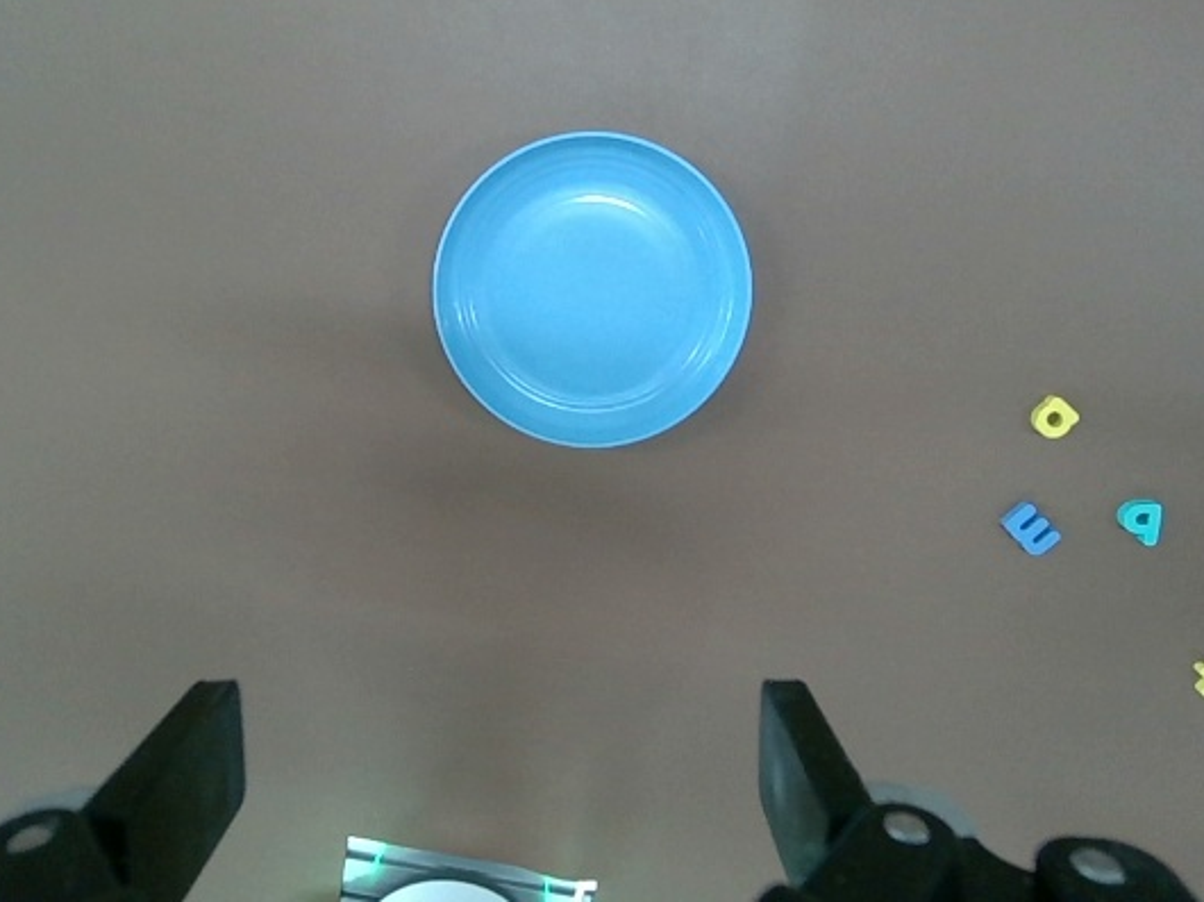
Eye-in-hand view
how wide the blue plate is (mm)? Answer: 198 millimetres
